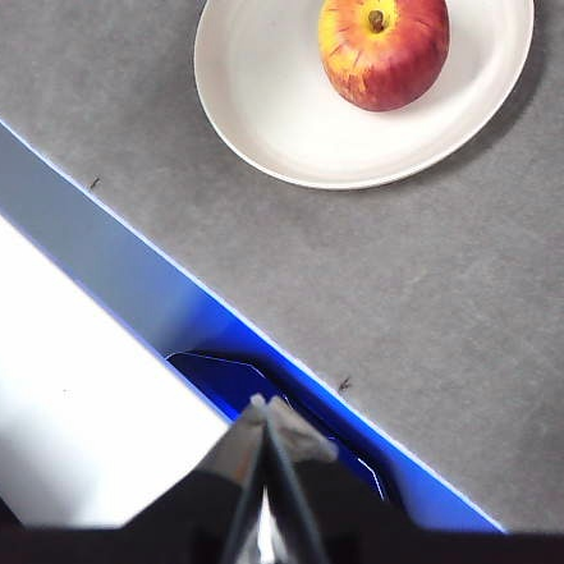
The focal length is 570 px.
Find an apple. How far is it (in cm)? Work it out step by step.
Position in the image: (385, 49)
Edge pixels: (320, 56), (446, 56)
Span in the image = 446 - 320 = 126 px
Physical span: about 6.7 cm
Depth = focal length * physical span / span in the image = 570 * 6.7 / 126 = 30.3 cm
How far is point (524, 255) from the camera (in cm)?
31.3
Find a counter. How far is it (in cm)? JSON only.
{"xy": [462, 320], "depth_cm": 31.4}
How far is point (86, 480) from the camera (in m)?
0.349
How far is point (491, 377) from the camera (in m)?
0.303
